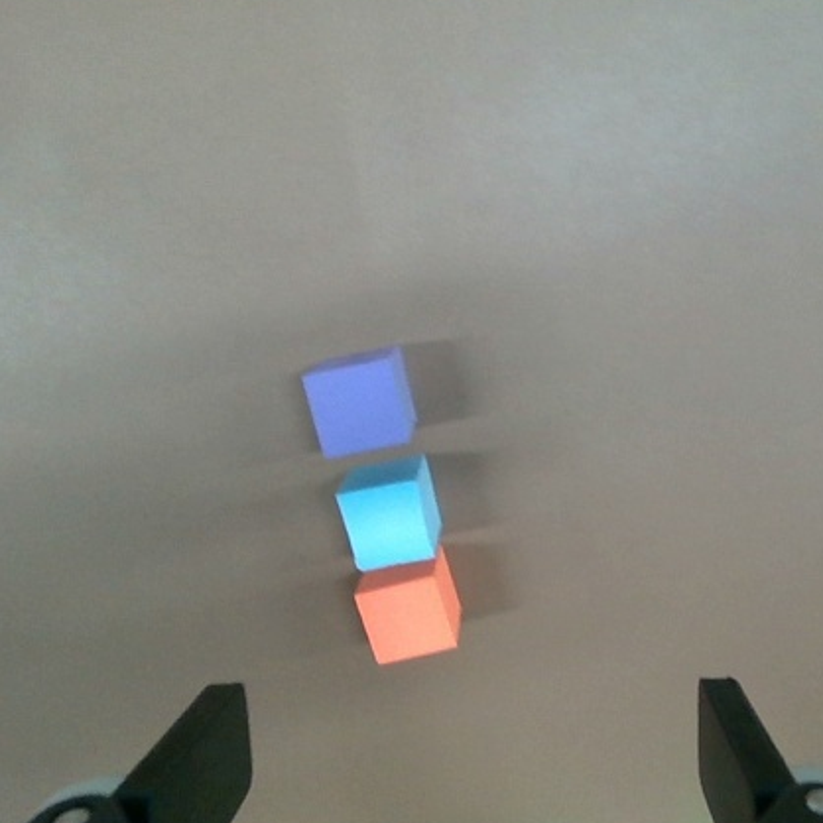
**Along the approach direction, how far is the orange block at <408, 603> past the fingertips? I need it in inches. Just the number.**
15.4

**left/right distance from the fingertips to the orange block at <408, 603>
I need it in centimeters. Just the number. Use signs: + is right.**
-7.2

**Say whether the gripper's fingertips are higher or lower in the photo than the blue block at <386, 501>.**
lower

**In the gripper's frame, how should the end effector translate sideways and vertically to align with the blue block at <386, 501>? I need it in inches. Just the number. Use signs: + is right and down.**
[-3.3, 1.8]

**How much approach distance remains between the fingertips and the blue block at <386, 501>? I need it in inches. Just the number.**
14.9

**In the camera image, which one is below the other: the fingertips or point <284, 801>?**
point <284, 801>

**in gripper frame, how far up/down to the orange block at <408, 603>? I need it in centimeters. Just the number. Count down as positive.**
12.6

